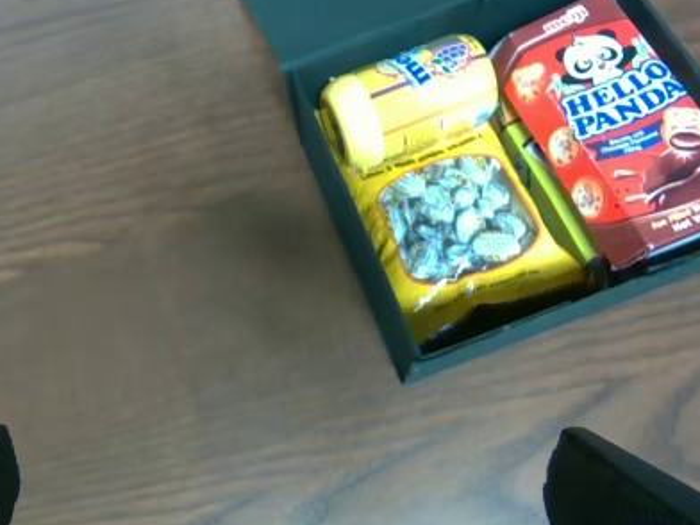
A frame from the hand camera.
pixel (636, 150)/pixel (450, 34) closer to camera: Pixel (636, 150)
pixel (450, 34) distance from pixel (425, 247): 130 mm
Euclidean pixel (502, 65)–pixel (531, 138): 45 mm
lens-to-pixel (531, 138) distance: 345 mm
